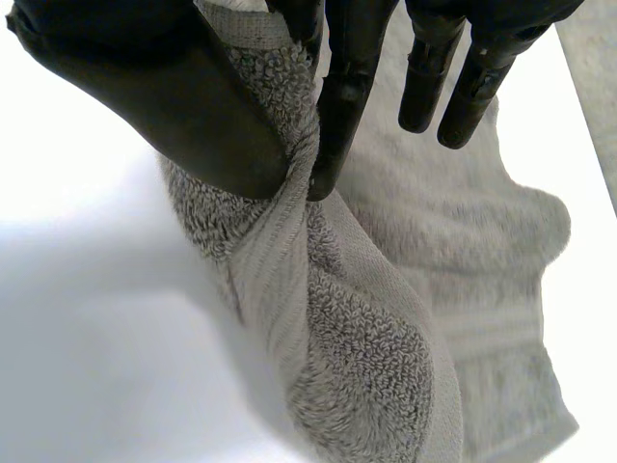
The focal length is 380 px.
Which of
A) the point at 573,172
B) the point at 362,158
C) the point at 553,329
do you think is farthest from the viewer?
the point at 573,172

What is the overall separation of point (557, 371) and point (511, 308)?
3.88 inches

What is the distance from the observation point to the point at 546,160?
46.4cm

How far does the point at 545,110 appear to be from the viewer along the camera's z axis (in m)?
0.51

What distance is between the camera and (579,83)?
1.988ft

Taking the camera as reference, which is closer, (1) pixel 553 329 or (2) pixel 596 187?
(1) pixel 553 329

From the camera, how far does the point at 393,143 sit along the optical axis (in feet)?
0.86

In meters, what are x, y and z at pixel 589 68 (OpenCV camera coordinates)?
(0.452, -0.254, 0.598)

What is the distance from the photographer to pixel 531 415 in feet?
0.94

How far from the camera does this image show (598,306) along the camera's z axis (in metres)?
0.43

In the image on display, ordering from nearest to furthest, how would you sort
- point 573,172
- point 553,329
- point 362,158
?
1. point 362,158
2. point 553,329
3. point 573,172

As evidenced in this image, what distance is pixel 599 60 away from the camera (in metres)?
0.59

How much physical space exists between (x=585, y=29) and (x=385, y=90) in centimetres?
56.2

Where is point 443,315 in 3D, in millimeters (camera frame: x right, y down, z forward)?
(94, 60, 258)

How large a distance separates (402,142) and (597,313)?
33.7cm

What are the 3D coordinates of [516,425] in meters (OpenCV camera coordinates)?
(0.154, 0.144, 0.274)

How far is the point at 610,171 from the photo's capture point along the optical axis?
0.57m

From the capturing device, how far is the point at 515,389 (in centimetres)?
28.3

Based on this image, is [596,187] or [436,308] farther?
[596,187]

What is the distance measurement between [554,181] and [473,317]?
0.29 m

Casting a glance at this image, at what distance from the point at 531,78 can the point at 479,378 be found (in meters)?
0.45

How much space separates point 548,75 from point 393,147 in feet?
1.51

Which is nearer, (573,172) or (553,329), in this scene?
(553,329)
